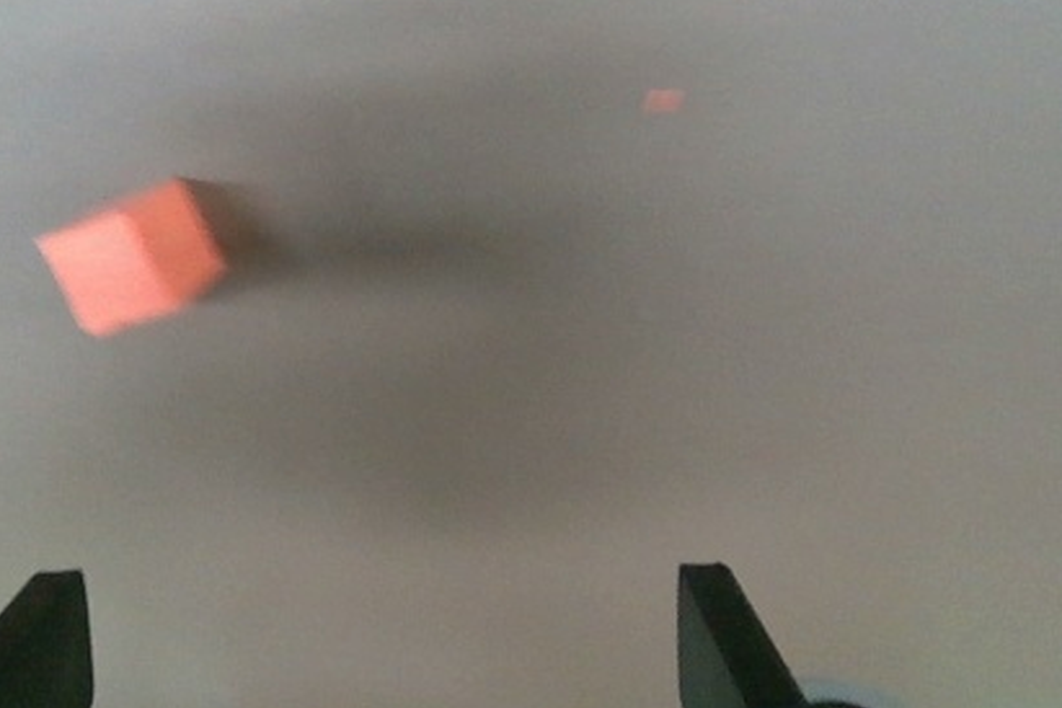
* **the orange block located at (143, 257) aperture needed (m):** 0.061
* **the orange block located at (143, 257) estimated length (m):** 0.092
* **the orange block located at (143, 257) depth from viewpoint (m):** 0.512
